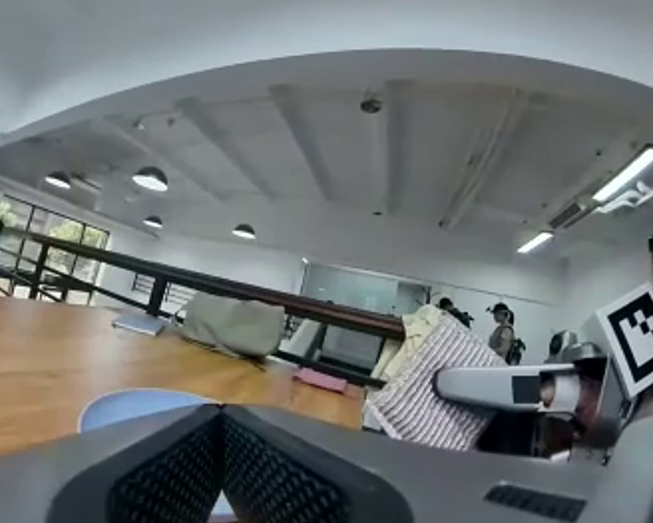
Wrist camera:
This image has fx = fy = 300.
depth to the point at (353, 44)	1290 mm
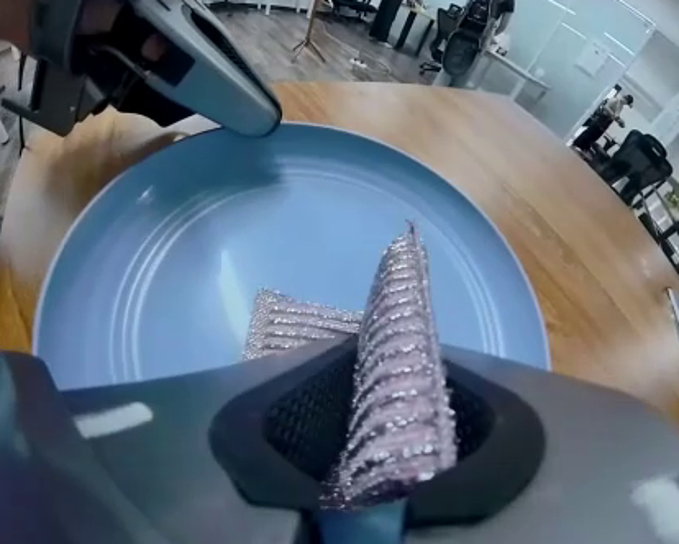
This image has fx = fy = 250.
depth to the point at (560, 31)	1413 mm
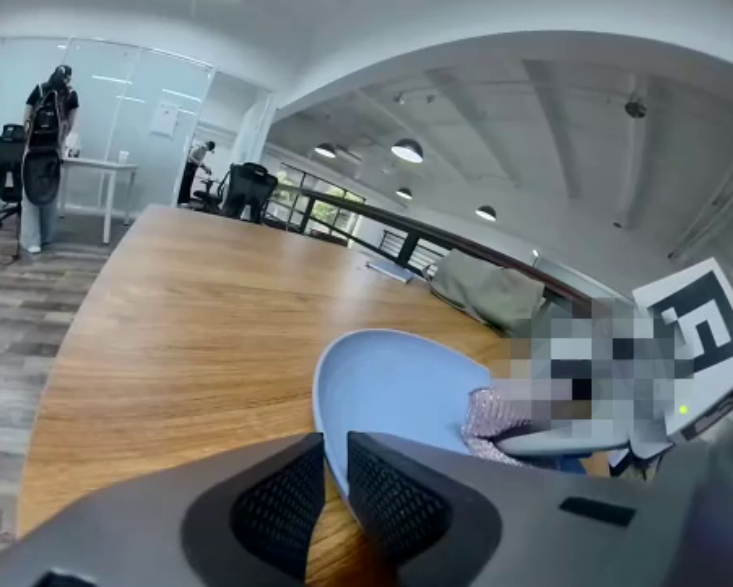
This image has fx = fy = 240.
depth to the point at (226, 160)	4042 mm
